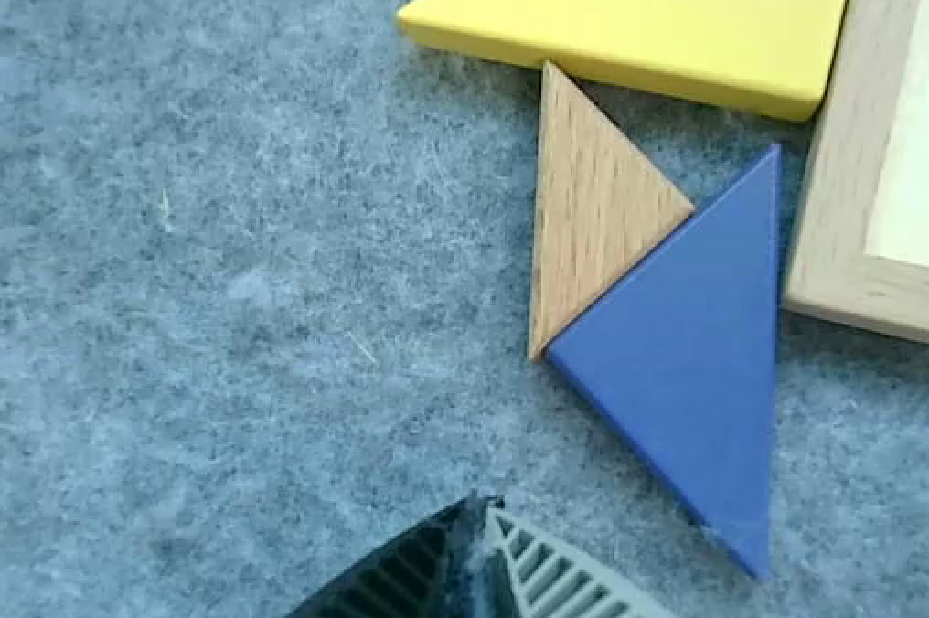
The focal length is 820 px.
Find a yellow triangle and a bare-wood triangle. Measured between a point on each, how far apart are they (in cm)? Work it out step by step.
Yellow triangle: at (673, 17), depth ≈ 12.8 cm
Bare-wood triangle: at (591, 202), depth ≈ 12.7 cm
Gap in the image plane ≈ 3.1 cm
Depth gap = 12.8 − 12.7 = 0.1 cm
Straight-line distance = √(gap in the image plane² + depth gap²) = √(3.1² + 0.1²) = 3.1 cm
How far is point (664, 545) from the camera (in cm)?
13.0
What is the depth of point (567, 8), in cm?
12.9
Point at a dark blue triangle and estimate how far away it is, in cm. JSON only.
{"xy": [692, 346], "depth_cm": 12.4}
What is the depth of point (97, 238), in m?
0.143
